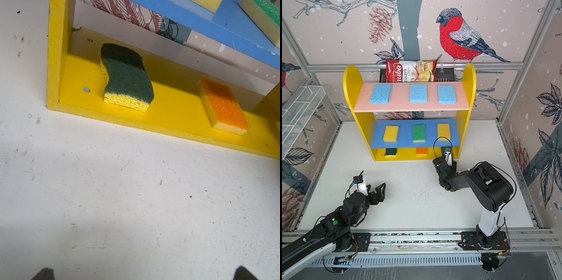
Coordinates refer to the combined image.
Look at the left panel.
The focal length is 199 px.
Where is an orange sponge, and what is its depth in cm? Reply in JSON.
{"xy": [224, 105], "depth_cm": 35.5}
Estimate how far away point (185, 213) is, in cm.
23.6
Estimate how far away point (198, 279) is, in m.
0.20
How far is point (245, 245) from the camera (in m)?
0.24
